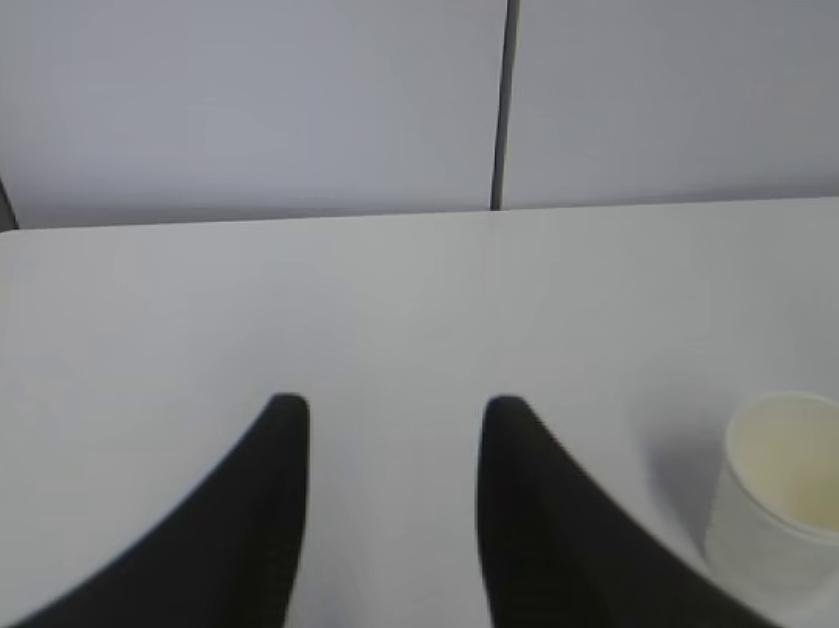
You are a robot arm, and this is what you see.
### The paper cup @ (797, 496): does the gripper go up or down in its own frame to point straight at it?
Down

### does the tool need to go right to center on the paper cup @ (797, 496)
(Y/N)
Y

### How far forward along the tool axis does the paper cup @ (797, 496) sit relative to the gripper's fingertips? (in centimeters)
Approximately 19.0 cm

